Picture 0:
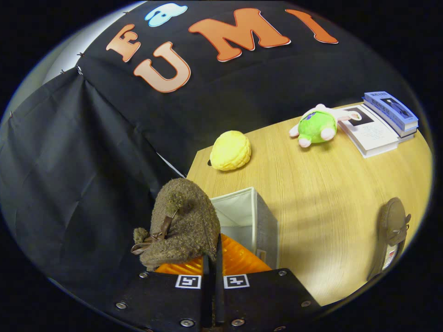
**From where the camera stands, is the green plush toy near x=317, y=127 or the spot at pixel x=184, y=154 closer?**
The green plush toy near x=317, y=127.

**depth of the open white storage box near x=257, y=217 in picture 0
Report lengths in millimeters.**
195 mm.

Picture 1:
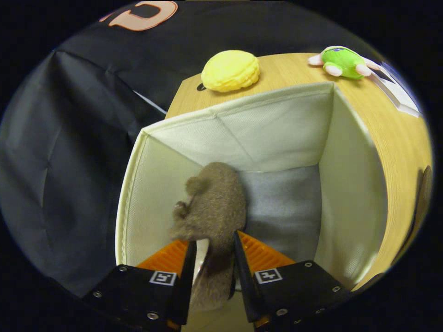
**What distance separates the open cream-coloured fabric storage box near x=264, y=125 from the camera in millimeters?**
124 mm.

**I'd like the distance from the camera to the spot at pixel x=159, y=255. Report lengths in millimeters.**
87 mm.

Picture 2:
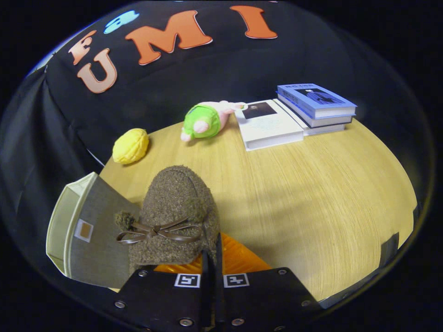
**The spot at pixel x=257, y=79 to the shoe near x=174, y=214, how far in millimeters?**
697 mm.

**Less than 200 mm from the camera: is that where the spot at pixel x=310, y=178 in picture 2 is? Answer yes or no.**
No.

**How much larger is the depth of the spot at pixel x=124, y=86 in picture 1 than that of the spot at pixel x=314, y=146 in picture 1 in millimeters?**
451 mm.

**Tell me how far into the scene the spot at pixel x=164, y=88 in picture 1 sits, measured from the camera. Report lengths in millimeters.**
717 mm.

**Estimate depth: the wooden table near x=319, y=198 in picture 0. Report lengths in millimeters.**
310 mm.

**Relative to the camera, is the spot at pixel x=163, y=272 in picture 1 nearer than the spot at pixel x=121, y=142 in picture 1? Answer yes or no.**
Yes.

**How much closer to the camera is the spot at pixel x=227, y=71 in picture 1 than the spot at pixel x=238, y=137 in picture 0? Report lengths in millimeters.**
249 mm.

